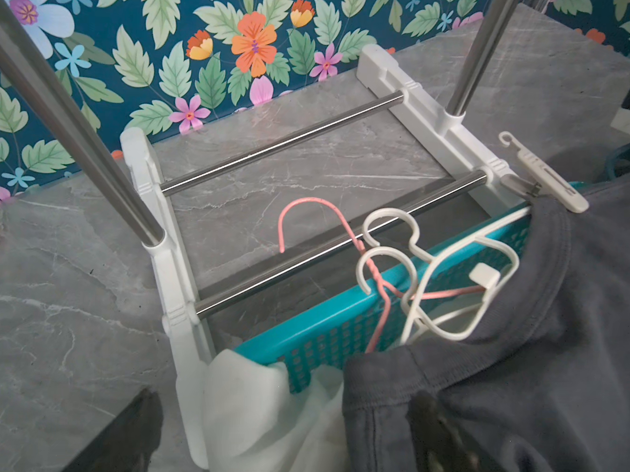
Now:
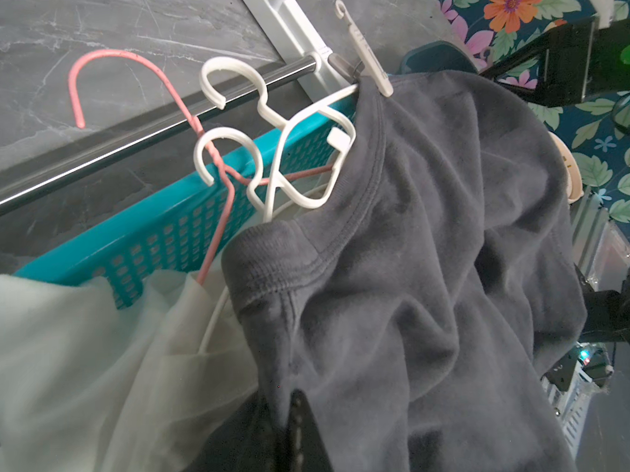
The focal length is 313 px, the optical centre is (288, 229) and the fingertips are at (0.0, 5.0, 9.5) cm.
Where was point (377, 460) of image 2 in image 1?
out of view
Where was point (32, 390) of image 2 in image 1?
[232, 439]
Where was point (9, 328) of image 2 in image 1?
[225, 389]
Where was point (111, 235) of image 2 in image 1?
[291, 331]
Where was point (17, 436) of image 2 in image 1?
[220, 470]
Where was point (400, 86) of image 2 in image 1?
[604, 195]
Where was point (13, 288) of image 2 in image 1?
[231, 360]
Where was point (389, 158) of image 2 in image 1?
[565, 291]
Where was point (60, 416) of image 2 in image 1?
[246, 467]
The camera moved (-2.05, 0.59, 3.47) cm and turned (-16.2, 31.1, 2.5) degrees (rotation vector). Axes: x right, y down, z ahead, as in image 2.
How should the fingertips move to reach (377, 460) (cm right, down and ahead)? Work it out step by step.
Match in image 1: out of view, so can't triangulate
Depth by eye ≈ 12.6 cm
Right of the camera ≈ 3.6 cm
Down from the camera ≈ 8.7 cm
Offset = (right, down, depth) - fingertips = (3.6, 8.7, 12.6) - (0.0, 5.0, 9.5) = (3.6, 3.7, 3.1) cm
Between the fingers? no
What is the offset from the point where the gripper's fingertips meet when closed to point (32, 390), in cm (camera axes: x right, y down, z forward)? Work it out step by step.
Match in image 1: (232, 439)
Lens distortion: small, but non-square pixels can throw off triangulation
Depth by eye ≈ 12.6 cm
Right of the camera ≈ -10.3 cm
Down from the camera ≈ 6.1 cm
Offset = (right, down, depth) - fingertips = (-10.3, 6.1, 12.6) - (0.0, 5.0, 9.5) = (-10.3, 1.1, 3.1) cm
Between the fingers? no
